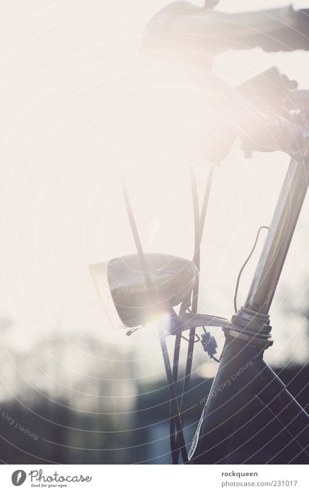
the bicycle headlight at (x=136, y=291), width
In metres, please.
0.067 m
how long the bicycle headlight at (x=136, y=291) is in metres?
0.100 m
